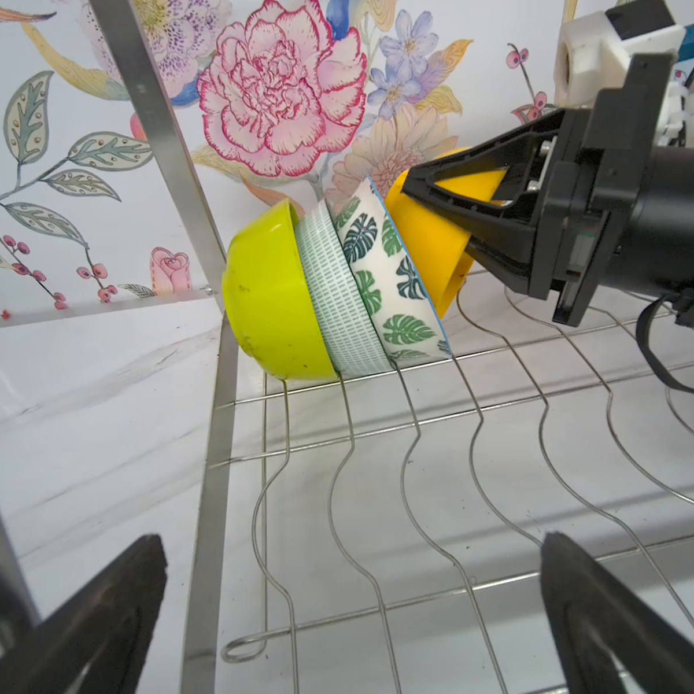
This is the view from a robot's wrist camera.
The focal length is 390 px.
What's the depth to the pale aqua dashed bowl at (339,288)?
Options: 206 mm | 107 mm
206 mm
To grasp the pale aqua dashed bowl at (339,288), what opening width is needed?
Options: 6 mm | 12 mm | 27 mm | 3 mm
27 mm
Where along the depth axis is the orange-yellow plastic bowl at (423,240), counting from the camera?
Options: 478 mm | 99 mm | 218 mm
218 mm
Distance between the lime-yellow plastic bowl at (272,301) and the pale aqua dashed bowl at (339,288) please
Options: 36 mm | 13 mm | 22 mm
36 mm
